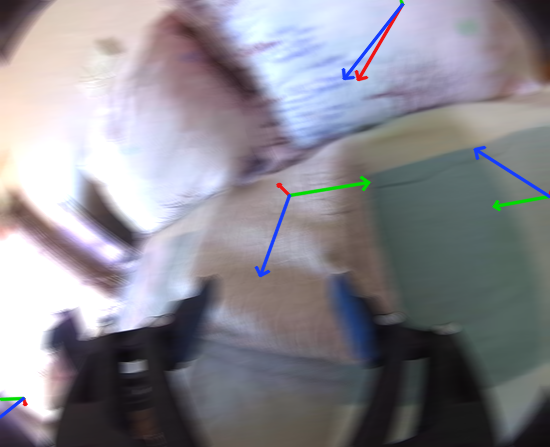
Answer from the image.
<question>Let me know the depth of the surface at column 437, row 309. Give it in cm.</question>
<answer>Around 11.8 cm.</answer>
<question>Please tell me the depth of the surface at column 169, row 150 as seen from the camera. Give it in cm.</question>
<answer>I'd say 34.6 cm.</answer>
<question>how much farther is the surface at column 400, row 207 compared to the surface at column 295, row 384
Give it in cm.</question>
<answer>Around 2.5 cm, I think.</answer>
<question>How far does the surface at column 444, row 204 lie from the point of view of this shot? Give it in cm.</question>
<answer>Somewhere near 14.7 cm.</answer>
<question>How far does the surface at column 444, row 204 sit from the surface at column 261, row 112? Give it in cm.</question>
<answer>approx 30.5 cm</answer>
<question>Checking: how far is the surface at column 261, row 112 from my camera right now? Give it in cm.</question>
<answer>32.6 cm or so.</answer>
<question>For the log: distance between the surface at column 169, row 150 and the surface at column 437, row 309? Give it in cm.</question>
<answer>My estimate is 44.4 cm.</answer>
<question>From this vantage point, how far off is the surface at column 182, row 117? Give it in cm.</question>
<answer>Maybe 30.2 cm.</answer>
